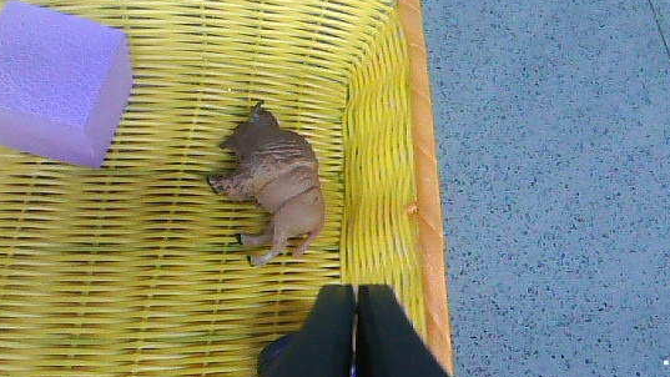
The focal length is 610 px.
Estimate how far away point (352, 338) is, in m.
0.093
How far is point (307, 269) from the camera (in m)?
0.353
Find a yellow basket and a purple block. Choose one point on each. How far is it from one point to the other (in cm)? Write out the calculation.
Yellow basket: pixel (119, 316), depth ≈ 32.7 cm
Purple block: pixel (48, 85), depth ≈ 30.9 cm
Difference across the image ≈ 12.3 cm
Depth difference = 32.7 - 30.9 = 1.8 cm
Straight-line distance = sqrt(difference across the image^2 + depth difference^2) = sqrt(12.3^2 + 1.8^2) = 12.4 cm
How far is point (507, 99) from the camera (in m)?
0.436
